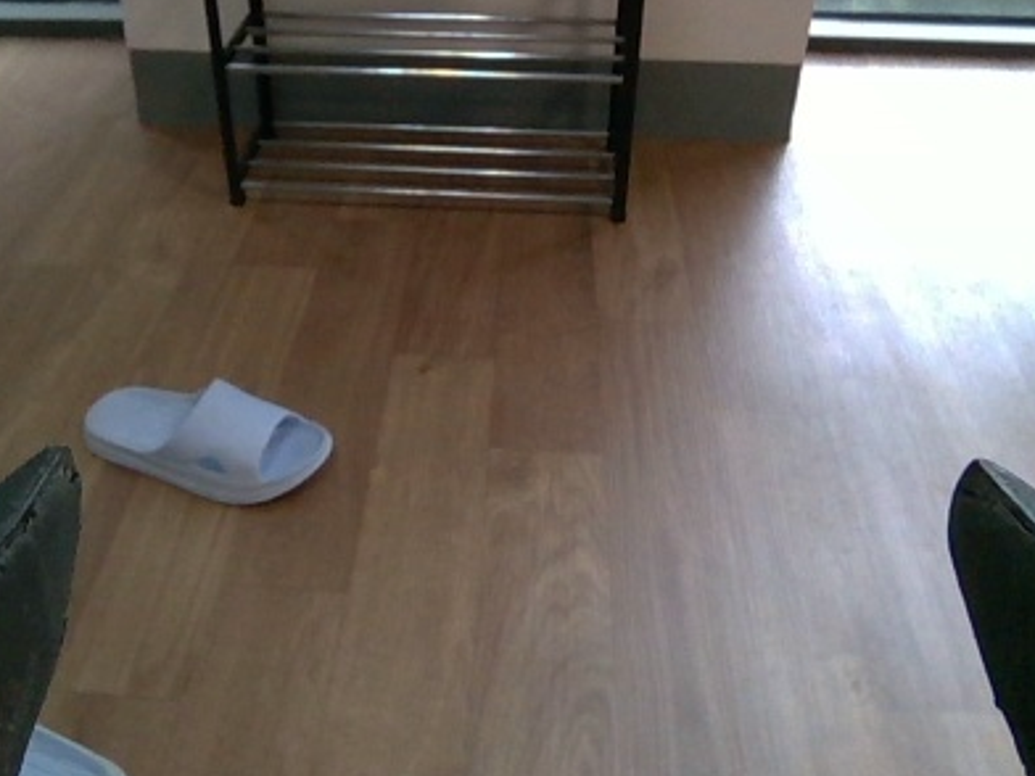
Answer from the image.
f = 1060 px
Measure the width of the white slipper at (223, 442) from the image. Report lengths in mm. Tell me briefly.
Close to 89mm.
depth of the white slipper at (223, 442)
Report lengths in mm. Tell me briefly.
About 840mm from the camera.
